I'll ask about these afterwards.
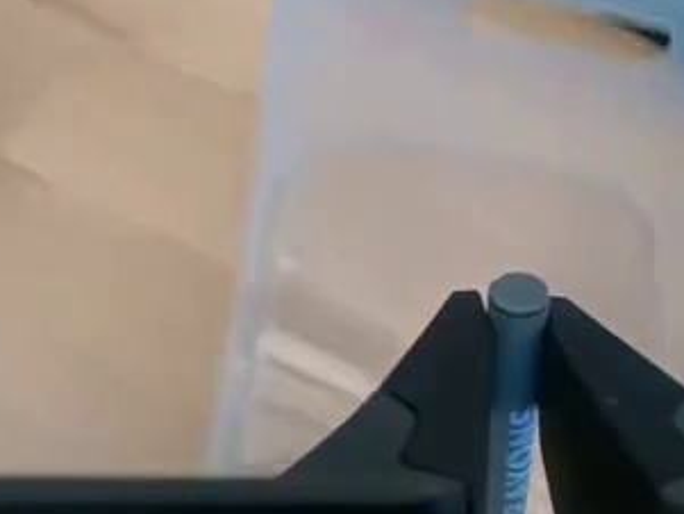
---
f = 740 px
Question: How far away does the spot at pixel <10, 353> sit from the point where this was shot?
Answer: 19.7cm

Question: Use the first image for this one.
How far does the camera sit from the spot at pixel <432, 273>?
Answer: 22.1cm

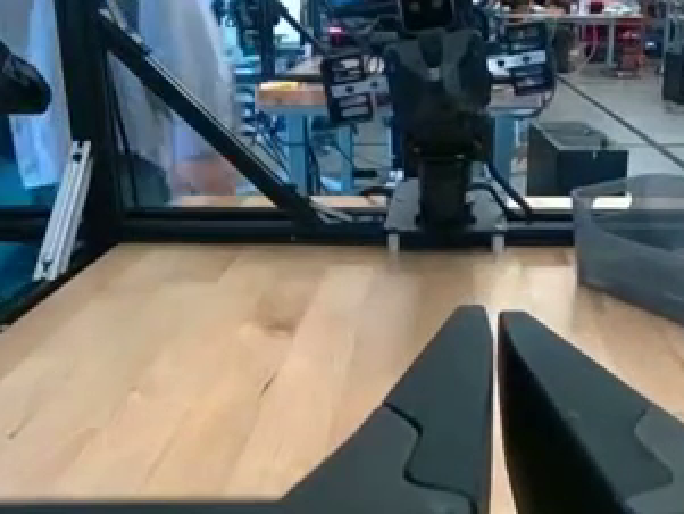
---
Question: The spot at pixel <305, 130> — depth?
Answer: 210.4cm

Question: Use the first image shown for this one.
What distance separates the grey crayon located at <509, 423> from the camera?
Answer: 9.3cm

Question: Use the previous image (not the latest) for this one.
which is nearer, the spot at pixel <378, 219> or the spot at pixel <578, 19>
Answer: the spot at pixel <378, 219>

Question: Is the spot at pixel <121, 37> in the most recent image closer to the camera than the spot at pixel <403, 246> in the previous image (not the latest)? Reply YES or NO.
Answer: NO

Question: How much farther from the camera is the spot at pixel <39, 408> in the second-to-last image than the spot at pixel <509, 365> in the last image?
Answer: 10.7cm

